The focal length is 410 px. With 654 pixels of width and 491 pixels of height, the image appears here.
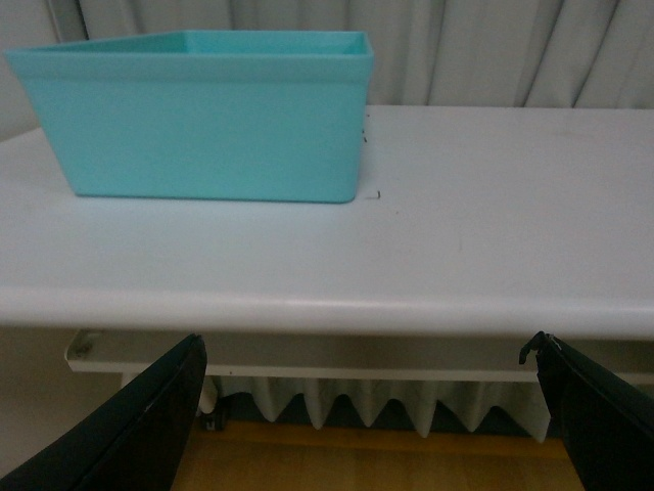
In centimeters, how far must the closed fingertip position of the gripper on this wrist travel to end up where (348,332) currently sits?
15.3

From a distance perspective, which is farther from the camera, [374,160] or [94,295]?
[374,160]

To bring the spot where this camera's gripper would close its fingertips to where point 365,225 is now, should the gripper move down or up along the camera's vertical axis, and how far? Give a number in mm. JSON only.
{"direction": "up", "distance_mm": 42}

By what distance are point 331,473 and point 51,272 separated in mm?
763

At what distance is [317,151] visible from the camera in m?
0.323

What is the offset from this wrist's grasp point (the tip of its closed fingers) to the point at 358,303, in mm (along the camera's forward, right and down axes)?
(146, 10, 10)

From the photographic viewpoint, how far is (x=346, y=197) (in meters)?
0.350

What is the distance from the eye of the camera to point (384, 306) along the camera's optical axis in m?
0.247

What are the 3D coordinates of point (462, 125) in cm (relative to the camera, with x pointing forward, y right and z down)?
(55.5, 18.5, -17.2)

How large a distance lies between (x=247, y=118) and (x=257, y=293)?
138 millimetres

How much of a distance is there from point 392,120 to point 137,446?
0.562 metres

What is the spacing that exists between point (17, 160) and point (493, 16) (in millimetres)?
610

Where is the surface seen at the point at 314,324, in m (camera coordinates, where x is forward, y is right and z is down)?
(0.247, -0.008, 0.044)

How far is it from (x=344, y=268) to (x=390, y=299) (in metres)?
0.041

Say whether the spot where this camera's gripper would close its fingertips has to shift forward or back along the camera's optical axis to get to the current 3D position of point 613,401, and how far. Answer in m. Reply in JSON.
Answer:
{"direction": "back", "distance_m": 0.027}

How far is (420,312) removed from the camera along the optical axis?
0.807 feet

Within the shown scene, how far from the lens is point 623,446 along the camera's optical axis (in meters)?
0.073

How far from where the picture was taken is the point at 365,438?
2.915ft

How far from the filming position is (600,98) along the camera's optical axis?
587mm

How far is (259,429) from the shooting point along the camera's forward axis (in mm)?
899

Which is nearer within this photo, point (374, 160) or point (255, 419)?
point (374, 160)

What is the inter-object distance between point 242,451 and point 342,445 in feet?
0.711

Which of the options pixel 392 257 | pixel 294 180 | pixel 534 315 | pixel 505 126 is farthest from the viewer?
pixel 505 126

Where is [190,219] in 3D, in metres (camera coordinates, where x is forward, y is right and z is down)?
(0.325, -0.109, -0.026)

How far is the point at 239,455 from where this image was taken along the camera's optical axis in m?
0.870

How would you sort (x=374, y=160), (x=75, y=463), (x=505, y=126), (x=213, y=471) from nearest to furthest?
(x=75, y=463) → (x=374, y=160) → (x=505, y=126) → (x=213, y=471)
